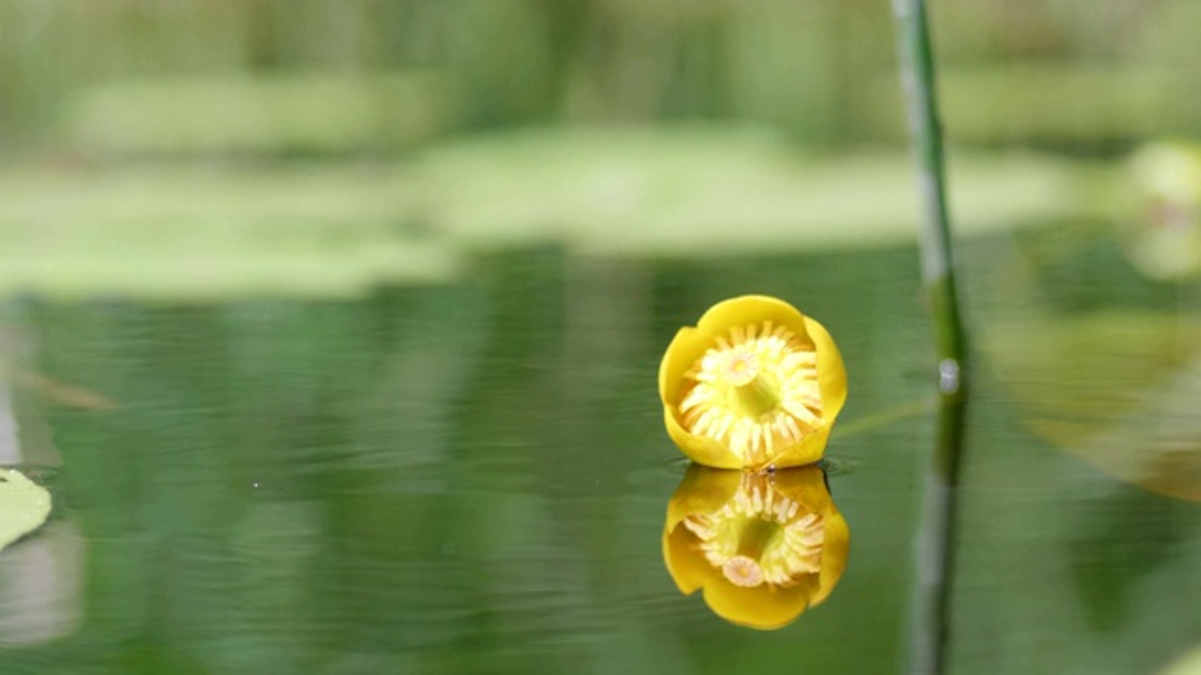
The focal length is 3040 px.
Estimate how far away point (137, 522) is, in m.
0.630
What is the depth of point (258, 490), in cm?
65.1
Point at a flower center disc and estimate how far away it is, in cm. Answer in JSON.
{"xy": [755, 392], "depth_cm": 65.1}
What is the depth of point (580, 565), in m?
0.591
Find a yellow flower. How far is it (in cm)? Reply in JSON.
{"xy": [751, 387], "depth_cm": 65.0}
